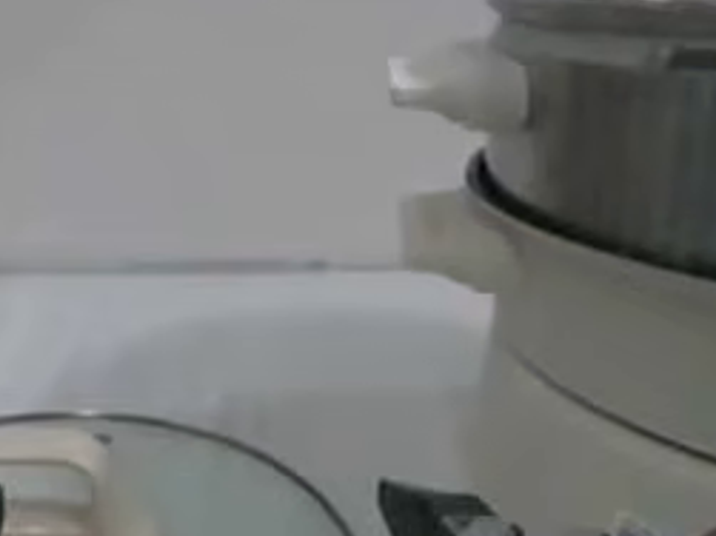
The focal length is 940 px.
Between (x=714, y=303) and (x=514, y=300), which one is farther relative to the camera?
(x=514, y=300)

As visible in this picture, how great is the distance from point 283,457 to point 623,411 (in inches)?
7.60

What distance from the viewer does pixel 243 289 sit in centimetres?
68.9

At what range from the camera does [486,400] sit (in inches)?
15.98

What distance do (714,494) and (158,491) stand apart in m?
0.230

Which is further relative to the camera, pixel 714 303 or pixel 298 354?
pixel 298 354

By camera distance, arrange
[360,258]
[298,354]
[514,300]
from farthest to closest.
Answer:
[360,258], [298,354], [514,300]

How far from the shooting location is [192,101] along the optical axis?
26.98 inches

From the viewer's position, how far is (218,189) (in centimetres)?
70.7

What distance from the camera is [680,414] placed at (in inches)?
12.07

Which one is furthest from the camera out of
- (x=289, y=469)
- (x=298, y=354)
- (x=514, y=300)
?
(x=298, y=354)

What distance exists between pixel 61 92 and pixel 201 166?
11.9cm

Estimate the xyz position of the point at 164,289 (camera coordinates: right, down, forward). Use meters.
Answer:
(-0.145, 0.016, 0.686)

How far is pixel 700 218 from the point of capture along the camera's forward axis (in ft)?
0.929

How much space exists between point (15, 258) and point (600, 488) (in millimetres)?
519

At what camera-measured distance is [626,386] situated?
319 mm

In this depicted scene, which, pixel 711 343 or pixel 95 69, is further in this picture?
pixel 95 69

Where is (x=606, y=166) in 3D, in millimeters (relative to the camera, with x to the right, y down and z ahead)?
(72, -30, 305)

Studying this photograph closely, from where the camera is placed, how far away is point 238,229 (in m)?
0.719

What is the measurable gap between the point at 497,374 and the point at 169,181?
387 millimetres

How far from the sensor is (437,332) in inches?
24.48

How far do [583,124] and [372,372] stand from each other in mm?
282

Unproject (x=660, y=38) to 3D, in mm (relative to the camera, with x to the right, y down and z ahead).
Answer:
(79, -62, 278)
